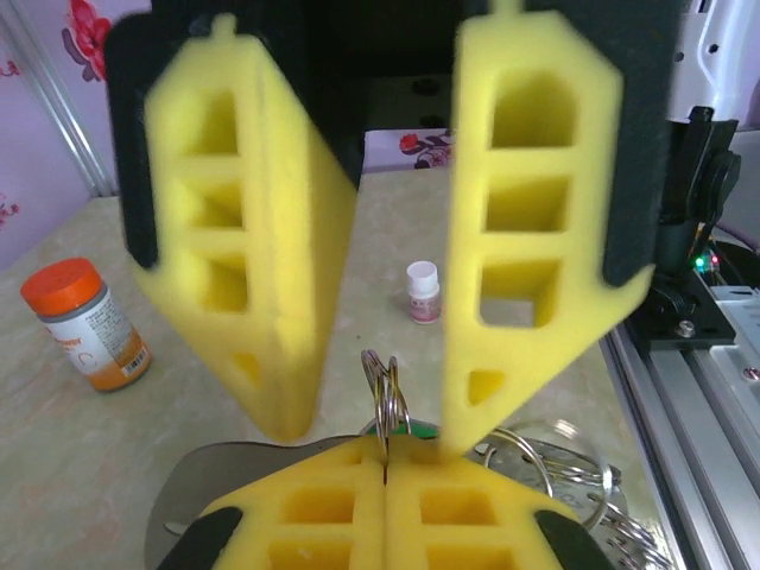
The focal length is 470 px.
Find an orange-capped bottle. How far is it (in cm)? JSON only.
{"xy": [87, 324], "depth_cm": 36.1}
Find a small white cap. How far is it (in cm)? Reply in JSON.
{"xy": [422, 291], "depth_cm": 39.5}
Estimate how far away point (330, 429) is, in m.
0.341
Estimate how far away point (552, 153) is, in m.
0.058
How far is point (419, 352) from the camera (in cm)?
38.9
